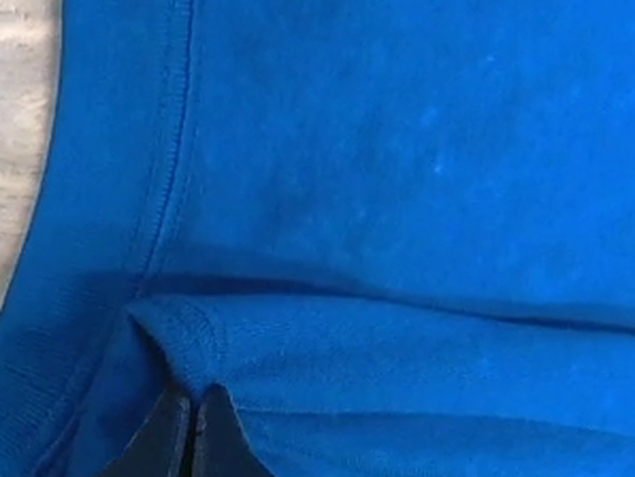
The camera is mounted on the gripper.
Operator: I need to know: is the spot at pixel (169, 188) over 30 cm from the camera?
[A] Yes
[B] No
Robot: B
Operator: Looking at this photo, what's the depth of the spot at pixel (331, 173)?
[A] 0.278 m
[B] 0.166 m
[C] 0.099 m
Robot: B
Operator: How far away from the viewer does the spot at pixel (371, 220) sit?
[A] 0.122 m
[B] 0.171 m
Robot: B
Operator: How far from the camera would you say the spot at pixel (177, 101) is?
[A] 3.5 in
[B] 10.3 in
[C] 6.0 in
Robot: C
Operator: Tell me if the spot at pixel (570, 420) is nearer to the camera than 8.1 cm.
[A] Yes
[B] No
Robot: B
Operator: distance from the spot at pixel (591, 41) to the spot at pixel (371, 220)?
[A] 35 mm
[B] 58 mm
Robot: B
